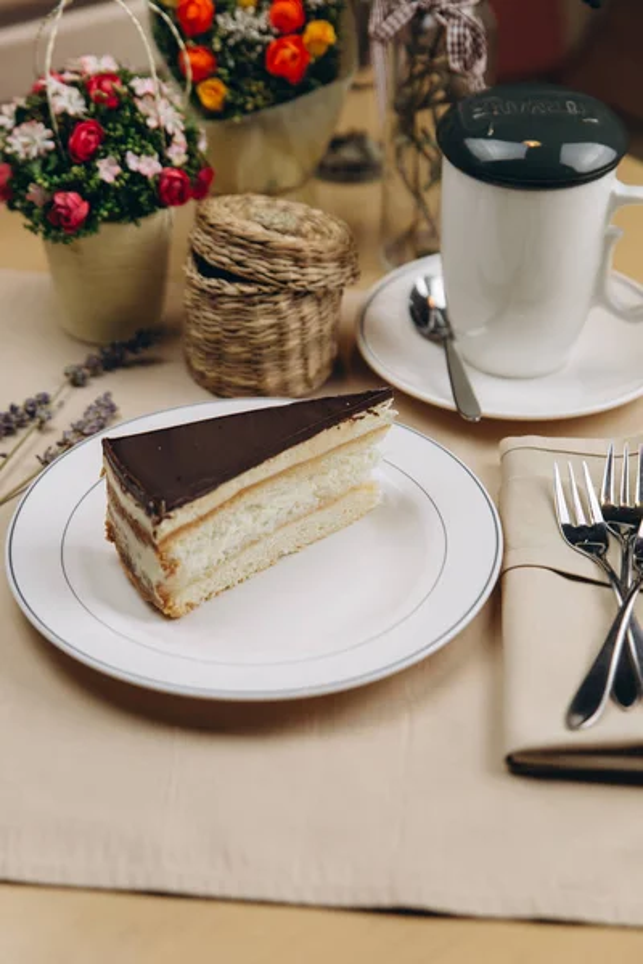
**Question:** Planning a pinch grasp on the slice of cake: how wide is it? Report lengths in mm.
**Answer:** 65mm.

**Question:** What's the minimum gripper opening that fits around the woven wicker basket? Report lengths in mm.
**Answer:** 74mm.

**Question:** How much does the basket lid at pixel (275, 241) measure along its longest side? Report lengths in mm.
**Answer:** 78mm.

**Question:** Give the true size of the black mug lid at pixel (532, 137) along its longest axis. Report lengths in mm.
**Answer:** 84mm.

